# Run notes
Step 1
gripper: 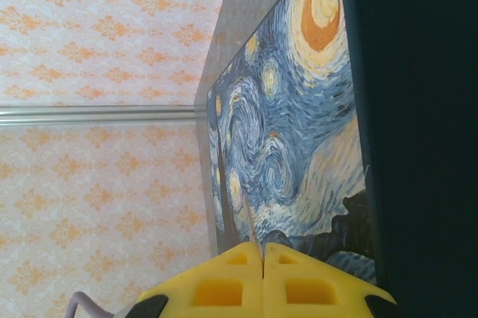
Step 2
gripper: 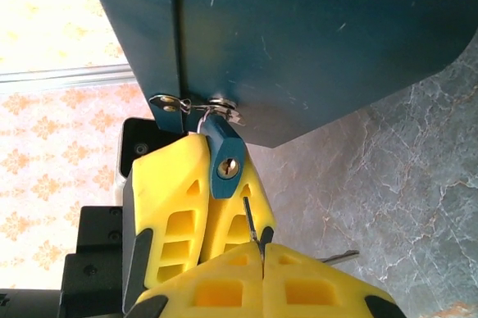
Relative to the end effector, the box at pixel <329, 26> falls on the right.
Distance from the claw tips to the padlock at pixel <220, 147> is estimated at 0.040 m.
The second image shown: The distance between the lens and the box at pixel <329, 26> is 0.064 m.
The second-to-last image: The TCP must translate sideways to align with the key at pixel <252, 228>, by 0.007 m left.
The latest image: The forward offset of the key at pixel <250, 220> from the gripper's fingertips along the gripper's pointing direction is 0.032 m.
